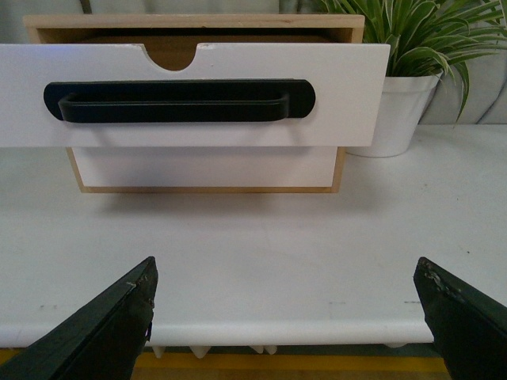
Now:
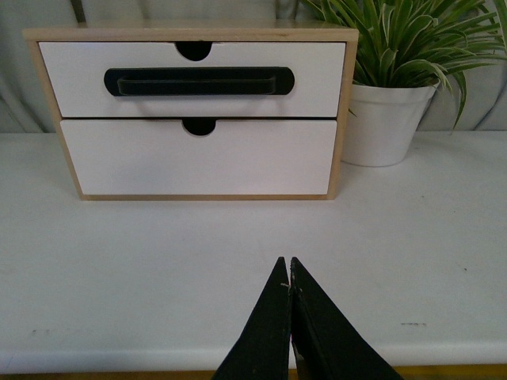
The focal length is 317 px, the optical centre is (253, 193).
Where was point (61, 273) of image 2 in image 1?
[68, 254]
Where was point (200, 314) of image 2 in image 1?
[204, 292]
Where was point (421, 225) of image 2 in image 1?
[424, 211]
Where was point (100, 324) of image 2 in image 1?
hidden
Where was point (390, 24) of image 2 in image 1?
[393, 12]
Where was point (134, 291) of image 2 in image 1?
hidden
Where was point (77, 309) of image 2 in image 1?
[83, 287]
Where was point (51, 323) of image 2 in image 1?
[58, 299]
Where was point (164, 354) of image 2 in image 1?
[169, 329]
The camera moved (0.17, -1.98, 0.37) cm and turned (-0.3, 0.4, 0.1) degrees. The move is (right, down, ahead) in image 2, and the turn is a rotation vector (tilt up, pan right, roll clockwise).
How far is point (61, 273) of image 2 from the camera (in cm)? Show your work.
In image 1: (68, 254)
Lens distortion: small
Corrected for the turn = (68, 254) rotated by (0.3, -0.4, -0.1) degrees = (65, 253)
Shift in y = 253 - 273 = -20 px
Pixels from centre = 253 - 193 = 60 px
Depth = (focal length * move down - pixels from centre * move ahead) / shift = (317 * (-1.98) - 60 * 0.37) / (-20) = (-627.66 - 22.2) / (-20) = -649.86 / (-20) = 32.5 cm
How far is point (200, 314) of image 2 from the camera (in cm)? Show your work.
In image 1: (204, 292)
Lens distortion: small
Corrected for the turn = (204, 292) rotated by (0.3, -0.4, -0.1) degrees = (202, 290)
Shift in y = 290 - 314 = -24 px
Pixels from centre = 290 - 193 = 97 px
Depth = (focal length * move down - pixels from centre * move ahead) / shift = (317 * (-1.98) - 97 * 0.37) / (-24) = (-627.66 - 35.89) / (-24) = -663.55 / (-24) = 27.6 cm
